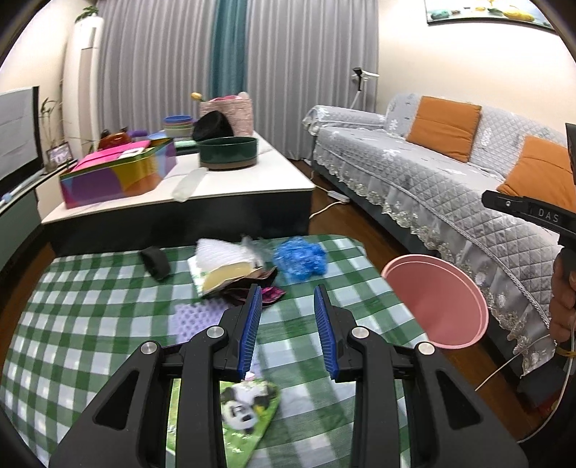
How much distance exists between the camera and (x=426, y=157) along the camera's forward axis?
0.835m

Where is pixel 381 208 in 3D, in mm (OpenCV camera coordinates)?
(448, -123, 999)

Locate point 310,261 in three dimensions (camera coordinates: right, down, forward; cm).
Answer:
(3.3, 4.1, 33.3)

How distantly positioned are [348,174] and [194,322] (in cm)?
120.7

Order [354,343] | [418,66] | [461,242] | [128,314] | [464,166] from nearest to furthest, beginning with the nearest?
[354,343], [128,314], [461,242], [464,166], [418,66]

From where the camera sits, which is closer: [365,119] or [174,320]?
[174,320]

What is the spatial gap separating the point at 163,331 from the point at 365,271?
31.6 centimetres

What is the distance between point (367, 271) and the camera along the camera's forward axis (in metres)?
0.351

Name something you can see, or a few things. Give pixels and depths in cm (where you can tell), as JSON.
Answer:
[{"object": "purple foam net", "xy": [196, 319]}, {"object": "green checked cloth", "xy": [89, 324]}, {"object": "panda packet", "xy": [249, 408], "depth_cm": 14.9}, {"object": "dark wallet-like wrapper", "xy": [265, 288]}, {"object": "blue crumpled bag", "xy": [300, 260], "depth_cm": 33.2}, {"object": "bin", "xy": [437, 299], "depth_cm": 44.4}]

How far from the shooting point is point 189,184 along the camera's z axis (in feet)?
1.201

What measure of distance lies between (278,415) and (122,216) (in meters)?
0.383

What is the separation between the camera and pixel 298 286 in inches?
12.65

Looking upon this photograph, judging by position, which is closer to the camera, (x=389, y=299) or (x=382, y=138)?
(x=389, y=299)

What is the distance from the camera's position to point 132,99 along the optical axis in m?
1.462

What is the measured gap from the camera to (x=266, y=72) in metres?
1.731

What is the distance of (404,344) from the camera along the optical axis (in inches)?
9.03

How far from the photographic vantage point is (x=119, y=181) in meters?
0.315

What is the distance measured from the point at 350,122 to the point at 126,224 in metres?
1.789
